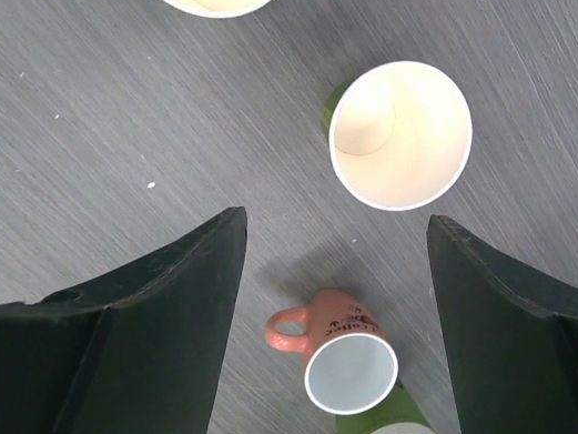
Euclidean distance, fingertips → the mug at (397, 123)?
=> Around 21.8 cm.
So is the green cup at (397, 417) left of the fingers, or right of them?
=> Right.
